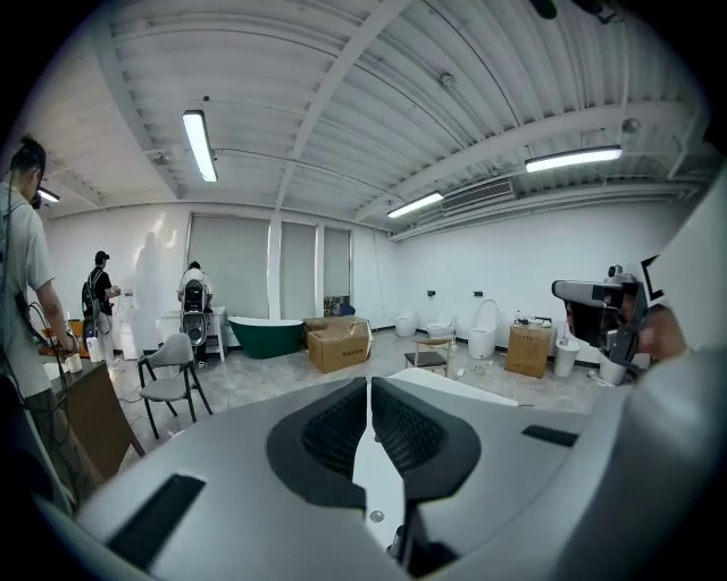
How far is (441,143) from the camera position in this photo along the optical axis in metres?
1.60

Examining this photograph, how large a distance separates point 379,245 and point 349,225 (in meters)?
1.00

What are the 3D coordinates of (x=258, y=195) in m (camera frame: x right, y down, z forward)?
(-2.045, -1.861, 2.724)

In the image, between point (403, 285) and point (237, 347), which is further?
point (403, 285)

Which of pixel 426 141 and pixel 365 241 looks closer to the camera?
pixel 426 141

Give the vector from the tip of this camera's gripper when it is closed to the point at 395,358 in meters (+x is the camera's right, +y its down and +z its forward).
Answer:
(0.507, 1.058, 2.677)

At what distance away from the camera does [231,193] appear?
2457mm

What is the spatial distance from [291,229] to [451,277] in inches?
144.98

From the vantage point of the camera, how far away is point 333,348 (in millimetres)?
2273

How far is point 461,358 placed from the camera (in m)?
2.60

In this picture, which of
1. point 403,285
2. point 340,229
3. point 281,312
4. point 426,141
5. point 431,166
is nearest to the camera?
point 426,141

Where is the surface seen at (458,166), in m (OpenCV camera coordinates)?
(1.196, -1.635, 1.763)

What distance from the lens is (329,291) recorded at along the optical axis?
3.95m

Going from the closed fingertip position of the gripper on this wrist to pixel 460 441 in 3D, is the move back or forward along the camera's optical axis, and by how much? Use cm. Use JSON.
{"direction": "back", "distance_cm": 2.7}

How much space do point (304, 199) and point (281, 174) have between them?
88.9cm

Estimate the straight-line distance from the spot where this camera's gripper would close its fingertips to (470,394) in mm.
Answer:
1096

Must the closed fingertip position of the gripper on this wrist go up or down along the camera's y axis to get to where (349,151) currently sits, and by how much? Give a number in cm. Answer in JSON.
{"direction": "up", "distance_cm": 189.3}

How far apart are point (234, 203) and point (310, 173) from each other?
5.879ft

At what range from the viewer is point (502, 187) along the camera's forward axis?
6.445 ft

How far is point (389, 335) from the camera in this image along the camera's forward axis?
4.13 metres

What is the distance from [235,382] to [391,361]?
2.25 m

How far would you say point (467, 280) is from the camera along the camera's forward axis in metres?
3.30

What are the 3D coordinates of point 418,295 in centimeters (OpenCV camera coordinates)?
(138.2, 7.7, 436.0)

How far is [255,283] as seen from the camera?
3082 millimetres

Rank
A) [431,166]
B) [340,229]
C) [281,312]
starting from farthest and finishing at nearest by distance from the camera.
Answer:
[340,229], [281,312], [431,166]

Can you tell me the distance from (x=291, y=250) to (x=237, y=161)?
1.98 meters

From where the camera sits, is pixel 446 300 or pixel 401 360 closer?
pixel 401 360
